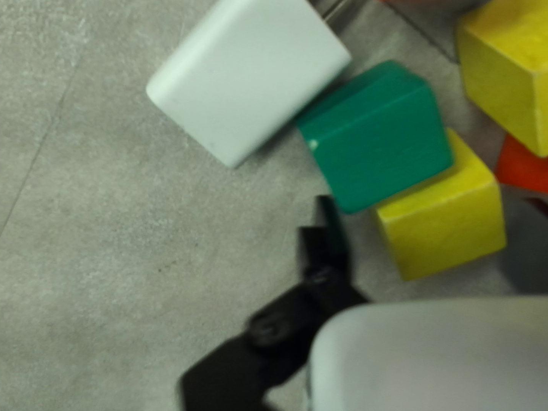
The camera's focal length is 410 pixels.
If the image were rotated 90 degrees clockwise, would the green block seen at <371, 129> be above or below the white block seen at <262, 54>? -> below
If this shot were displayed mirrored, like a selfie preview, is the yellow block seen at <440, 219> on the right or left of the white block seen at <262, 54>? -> left
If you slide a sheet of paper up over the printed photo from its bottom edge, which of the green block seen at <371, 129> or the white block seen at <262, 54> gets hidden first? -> the green block
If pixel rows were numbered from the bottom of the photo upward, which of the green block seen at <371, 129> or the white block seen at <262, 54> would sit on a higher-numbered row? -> the white block
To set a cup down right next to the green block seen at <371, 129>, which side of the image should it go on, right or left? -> right
